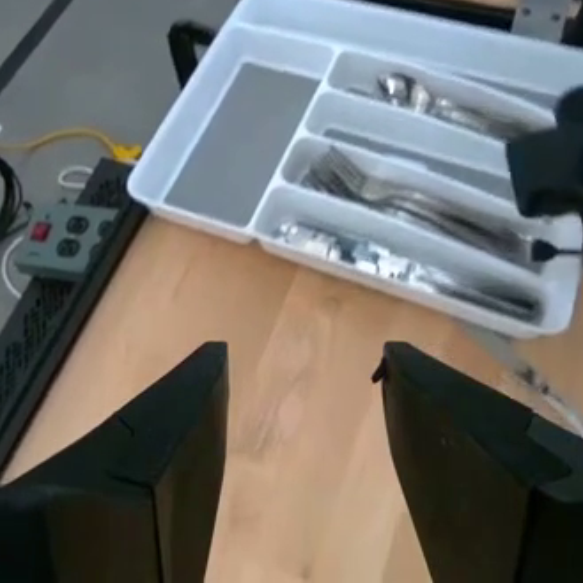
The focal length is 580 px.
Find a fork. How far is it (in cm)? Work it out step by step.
Pixel: (335, 176)
Endpoints: (314, 164), (528, 244)
Apparent size = √((528 - 314)² + (244 - 164)²) = 228 px
Real size ≈ 20.1 cm
Distance = focal length × real size / apparent size = 580 × 20.1 / 228 = 51.1 cm
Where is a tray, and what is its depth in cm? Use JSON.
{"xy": [277, 103], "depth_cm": 60.8}
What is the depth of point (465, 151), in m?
0.545
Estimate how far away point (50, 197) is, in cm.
167.7
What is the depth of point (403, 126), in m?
0.551
